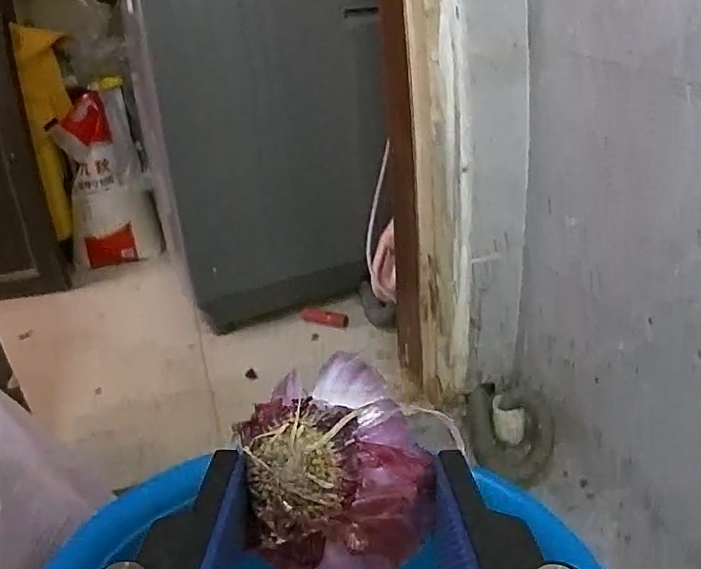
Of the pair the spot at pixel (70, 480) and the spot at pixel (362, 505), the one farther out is the spot at pixel (70, 480).
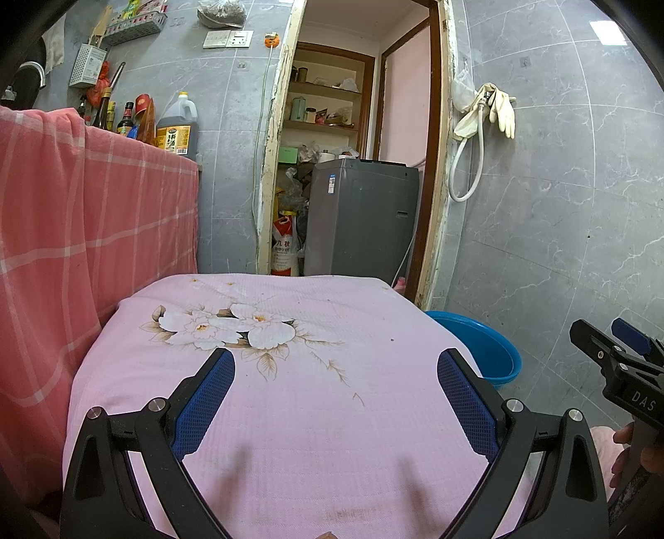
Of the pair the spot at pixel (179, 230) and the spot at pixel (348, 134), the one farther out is the spot at pixel (348, 134).
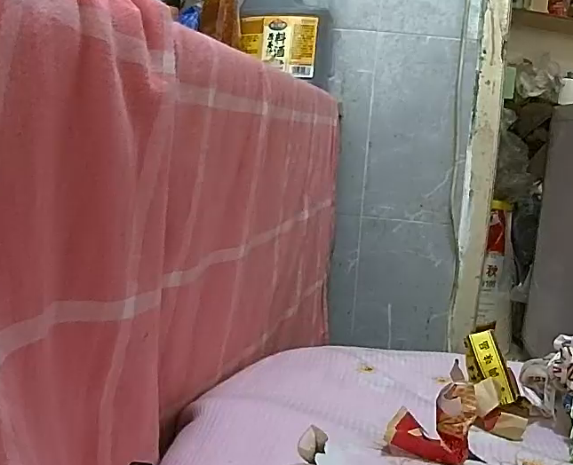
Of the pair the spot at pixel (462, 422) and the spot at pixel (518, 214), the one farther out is the spot at pixel (518, 214).
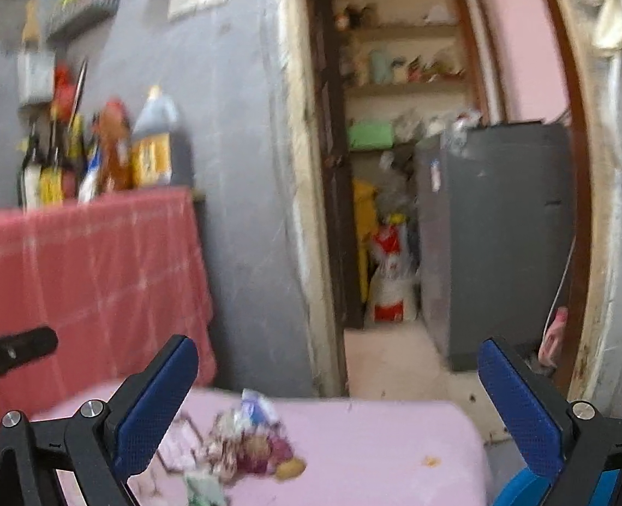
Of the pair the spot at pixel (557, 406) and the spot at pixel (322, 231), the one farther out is the spot at pixel (322, 231).
